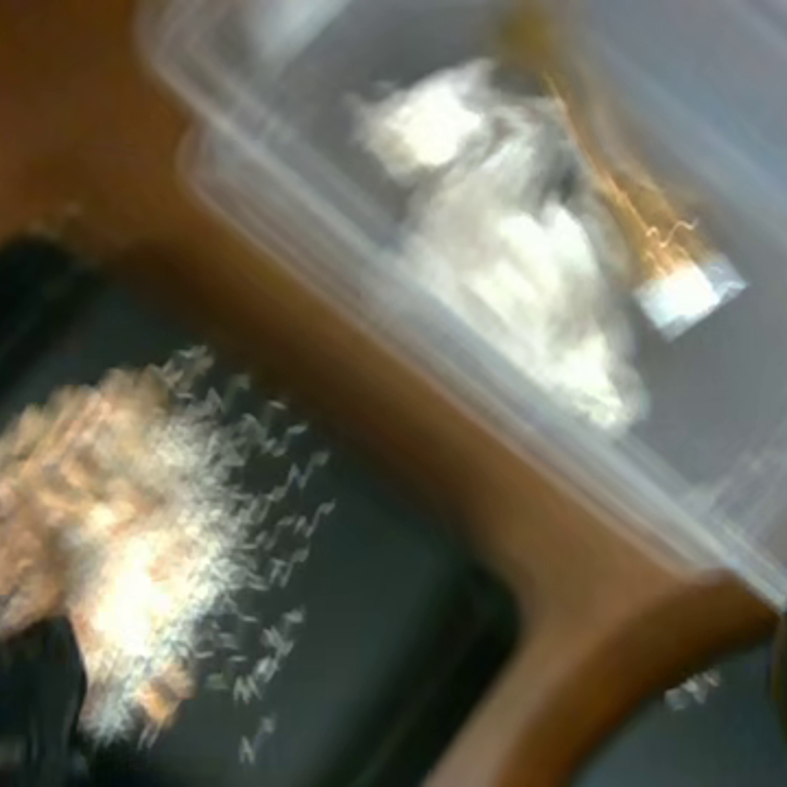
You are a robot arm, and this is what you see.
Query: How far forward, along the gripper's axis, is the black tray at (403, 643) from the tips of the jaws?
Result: I'd say 6.8 inches.
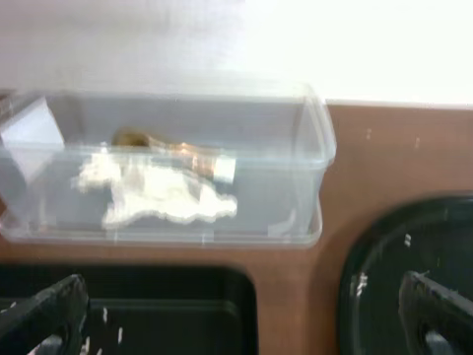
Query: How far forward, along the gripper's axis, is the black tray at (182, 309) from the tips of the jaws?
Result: I'd say 4.3 inches.
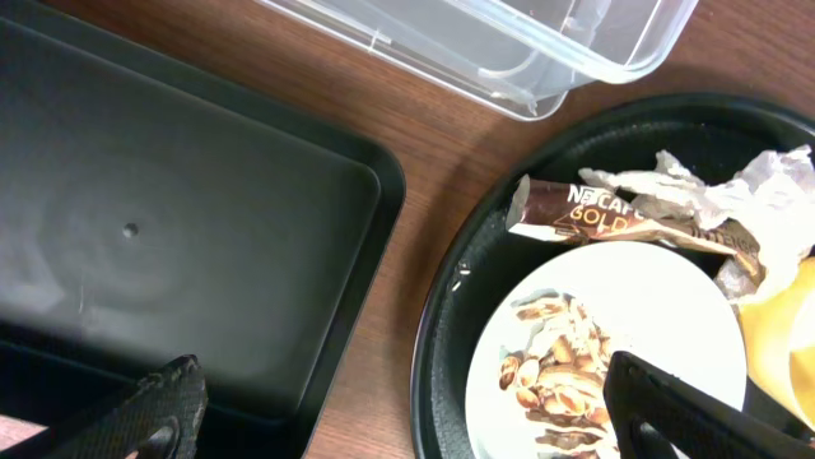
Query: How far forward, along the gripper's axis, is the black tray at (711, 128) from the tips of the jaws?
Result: I'd say 8.2 inches.
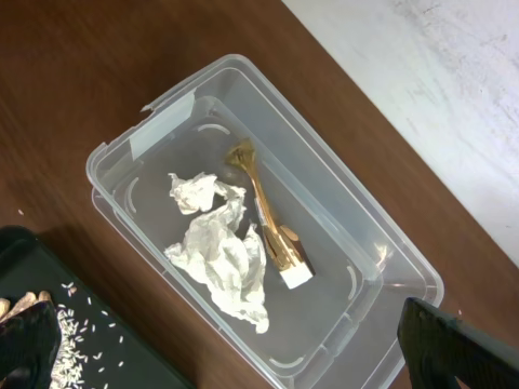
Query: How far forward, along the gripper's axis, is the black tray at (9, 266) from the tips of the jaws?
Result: I'd say 7.8 inches.
